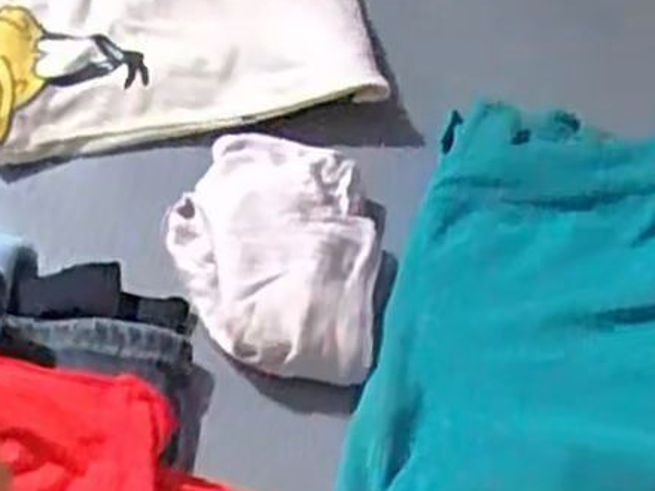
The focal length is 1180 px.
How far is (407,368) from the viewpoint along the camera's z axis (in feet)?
1.97

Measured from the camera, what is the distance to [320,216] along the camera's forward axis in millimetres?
610

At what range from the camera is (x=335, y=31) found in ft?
2.35

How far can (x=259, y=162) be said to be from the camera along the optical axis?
0.66 m

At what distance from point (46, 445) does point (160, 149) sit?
239mm

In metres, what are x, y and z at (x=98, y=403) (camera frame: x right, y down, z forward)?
(-0.095, 0.066, 0.487)

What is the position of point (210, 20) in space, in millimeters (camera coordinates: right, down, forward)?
(-73, -141, 725)

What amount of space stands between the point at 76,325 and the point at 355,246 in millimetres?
148

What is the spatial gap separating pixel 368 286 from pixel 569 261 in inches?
4.09

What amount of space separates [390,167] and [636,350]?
174 millimetres

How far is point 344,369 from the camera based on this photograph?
0.57 metres

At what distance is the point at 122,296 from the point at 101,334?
0.06 meters

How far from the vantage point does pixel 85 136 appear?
0.67 meters

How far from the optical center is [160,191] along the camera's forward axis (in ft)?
2.13

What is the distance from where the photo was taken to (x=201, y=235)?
0.62 metres

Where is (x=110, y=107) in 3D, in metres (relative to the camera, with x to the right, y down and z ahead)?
(-0.127, -0.081, 0.679)

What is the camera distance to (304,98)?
0.69 m
